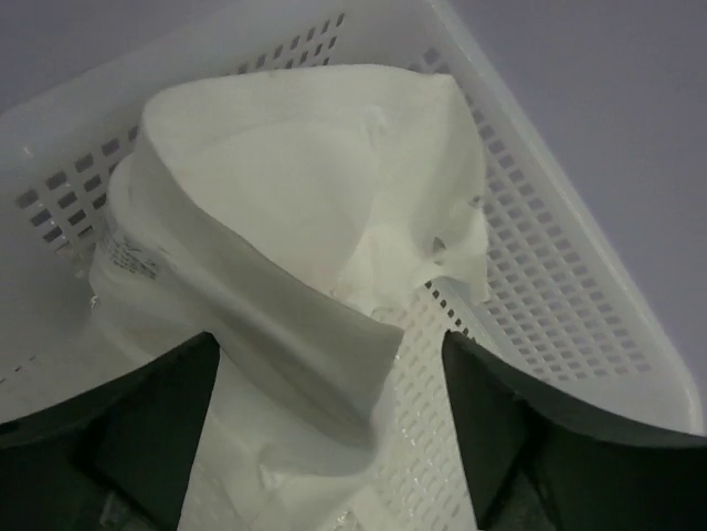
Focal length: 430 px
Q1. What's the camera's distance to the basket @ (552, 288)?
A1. 28.2 centimeters or so.

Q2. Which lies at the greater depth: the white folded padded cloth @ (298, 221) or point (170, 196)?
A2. I think the white folded padded cloth @ (298, 221).

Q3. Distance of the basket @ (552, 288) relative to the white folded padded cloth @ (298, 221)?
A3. Straight line: 19.8 centimeters.

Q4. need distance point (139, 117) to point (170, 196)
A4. About 4.0 centimeters apart.

